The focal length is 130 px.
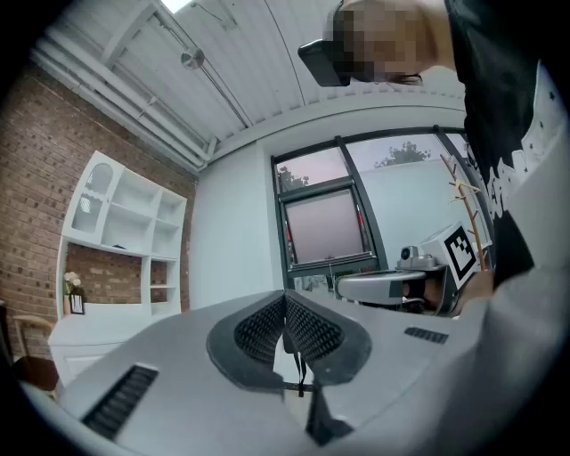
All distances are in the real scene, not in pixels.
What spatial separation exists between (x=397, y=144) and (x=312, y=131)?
1.13 meters

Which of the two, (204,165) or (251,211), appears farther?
(204,165)

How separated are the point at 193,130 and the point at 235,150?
65.5cm

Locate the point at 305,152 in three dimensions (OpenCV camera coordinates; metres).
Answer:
(0.306, -0.981, 1.648)

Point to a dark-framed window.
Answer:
[326,226]

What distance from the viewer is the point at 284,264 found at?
1.28 m

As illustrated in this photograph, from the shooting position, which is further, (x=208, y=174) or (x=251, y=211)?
(x=208, y=174)

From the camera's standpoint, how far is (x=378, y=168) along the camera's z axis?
1259 mm

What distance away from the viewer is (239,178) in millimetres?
1503

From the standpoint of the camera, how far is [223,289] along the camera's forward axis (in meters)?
1.19

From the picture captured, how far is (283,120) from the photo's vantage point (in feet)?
4.59

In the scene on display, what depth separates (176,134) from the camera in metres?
1.05

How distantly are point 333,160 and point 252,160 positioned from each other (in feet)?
3.26

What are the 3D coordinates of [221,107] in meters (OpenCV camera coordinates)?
(-0.728, -1.431, 1.217)

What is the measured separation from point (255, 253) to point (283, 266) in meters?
0.32

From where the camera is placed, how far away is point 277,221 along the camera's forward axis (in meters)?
1.40

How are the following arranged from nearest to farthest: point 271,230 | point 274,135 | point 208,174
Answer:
point 271,230
point 274,135
point 208,174

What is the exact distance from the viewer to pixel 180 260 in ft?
4.40
